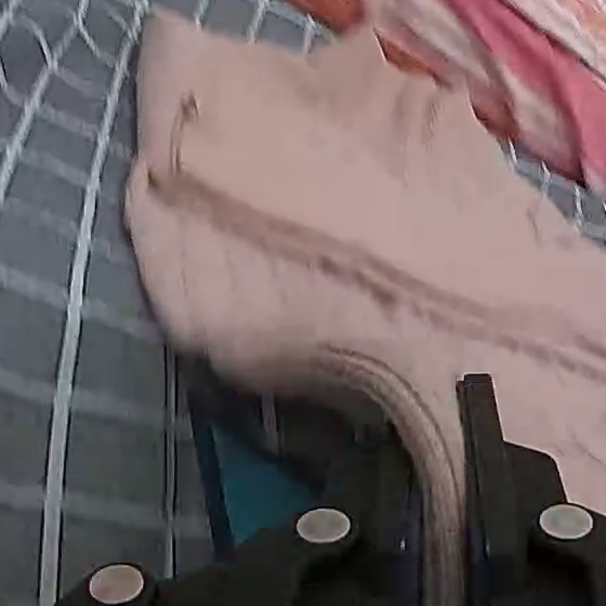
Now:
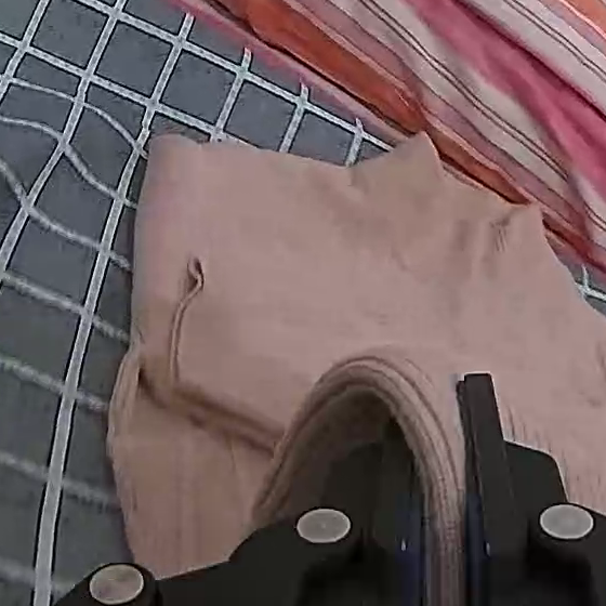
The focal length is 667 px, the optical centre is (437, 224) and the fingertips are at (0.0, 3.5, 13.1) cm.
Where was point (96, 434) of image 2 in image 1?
[115, 213]
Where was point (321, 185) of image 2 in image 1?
[283, 63]
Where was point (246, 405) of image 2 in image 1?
[233, 195]
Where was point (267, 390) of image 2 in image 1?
[249, 186]
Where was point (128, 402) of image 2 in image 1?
[140, 189]
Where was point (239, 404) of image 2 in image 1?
[228, 193]
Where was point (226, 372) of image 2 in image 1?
[216, 169]
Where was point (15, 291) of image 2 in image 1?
[46, 123]
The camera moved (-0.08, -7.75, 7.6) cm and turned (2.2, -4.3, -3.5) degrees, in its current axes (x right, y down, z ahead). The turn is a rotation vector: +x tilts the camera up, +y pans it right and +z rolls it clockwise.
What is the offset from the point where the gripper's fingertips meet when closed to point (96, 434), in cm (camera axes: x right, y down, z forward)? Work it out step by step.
In image 1: (115, 213)
Lens distortion: too large to triangulate
Estimated depth: about 20.9 cm
Right of the camera: about -12.3 cm
Down from the camera: about 7.6 cm
Offset = (right, down, depth) - fingertips = (-12.3, 7.6, 20.9) - (0.0, 3.5, 13.1) = (-12.3, 4.1, 7.8) cm
Between the fingers? no
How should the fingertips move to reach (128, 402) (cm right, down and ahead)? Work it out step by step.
In image 1: (140, 189)
Lens distortion: too large to triangulate
Estimated depth: about 22.0 cm
Right of the camera: about -11.3 cm
Down from the camera: about 6.5 cm
Offset = (right, down, depth) - fingertips = (-11.3, 6.5, 22.0) - (0.0, 3.5, 13.1) = (-11.3, 3.0, 8.9) cm
Between the fingers? no
